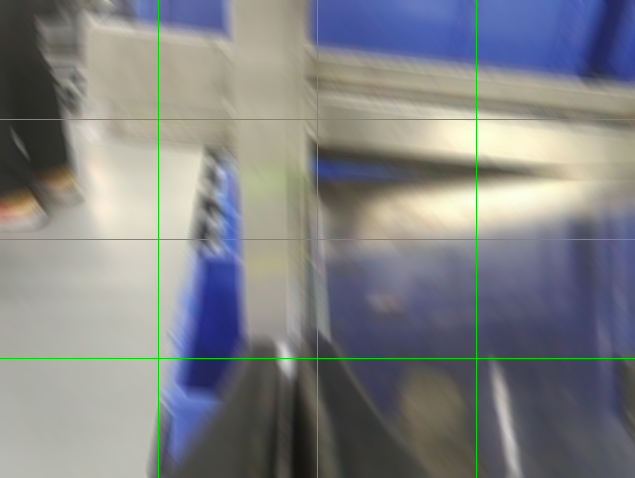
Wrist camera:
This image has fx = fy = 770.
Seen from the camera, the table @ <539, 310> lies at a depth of 454 millimeters.
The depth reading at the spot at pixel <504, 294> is 470 millimeters.
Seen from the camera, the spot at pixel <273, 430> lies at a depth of 97 millimeters.
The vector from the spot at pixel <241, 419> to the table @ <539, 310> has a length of 385 millimeters.
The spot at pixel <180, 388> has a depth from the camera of 848 millimeters.
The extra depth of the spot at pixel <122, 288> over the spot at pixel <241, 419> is 1998 millimeters.
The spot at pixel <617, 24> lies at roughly 755 millimeters from the camera.
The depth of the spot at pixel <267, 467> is 89 millimeters.
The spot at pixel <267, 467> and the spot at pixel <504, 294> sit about 398 millimeters from each other.
